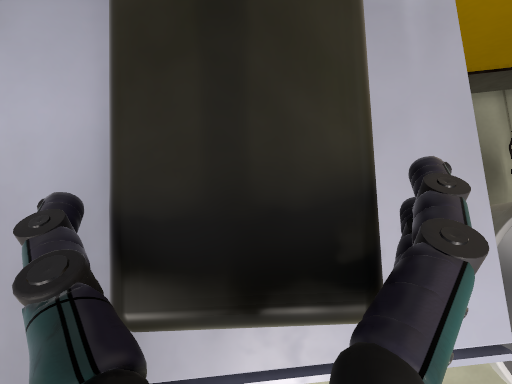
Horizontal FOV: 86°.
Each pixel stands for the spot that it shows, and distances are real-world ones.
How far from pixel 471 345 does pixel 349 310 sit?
20.9 cm

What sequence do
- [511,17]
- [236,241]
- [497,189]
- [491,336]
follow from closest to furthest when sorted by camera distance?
[236,241], [491,336], [511,17], [497,189]

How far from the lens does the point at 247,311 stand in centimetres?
7.4

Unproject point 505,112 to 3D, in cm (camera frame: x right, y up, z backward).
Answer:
(77.4, 24.7, -85.1)

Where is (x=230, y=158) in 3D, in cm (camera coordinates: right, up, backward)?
(-0.7, 0.9, -7.7)

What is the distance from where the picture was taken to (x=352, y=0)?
0.263ft

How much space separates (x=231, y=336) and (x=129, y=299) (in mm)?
158

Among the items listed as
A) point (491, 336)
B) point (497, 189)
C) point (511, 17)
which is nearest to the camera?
point (491, 336)

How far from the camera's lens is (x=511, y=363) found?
52.5cm

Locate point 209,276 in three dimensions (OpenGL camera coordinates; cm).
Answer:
(-1.3, -2.3, -7.4)

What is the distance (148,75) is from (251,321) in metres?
0.075

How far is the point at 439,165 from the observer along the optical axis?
0.079 m

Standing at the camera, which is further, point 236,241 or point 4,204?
point 4,204

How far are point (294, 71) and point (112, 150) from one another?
0.057m

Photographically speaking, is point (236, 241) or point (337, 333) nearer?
point (236, 241)

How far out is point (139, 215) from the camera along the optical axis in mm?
76

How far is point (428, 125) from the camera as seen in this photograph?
0.219 m

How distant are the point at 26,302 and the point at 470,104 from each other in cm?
28.9

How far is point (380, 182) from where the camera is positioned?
0.709 ft

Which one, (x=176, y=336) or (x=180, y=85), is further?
(x=176, y=336)

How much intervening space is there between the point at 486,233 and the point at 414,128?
9.8cm

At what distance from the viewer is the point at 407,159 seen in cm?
21.7

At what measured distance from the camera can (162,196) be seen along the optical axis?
76 millimetres
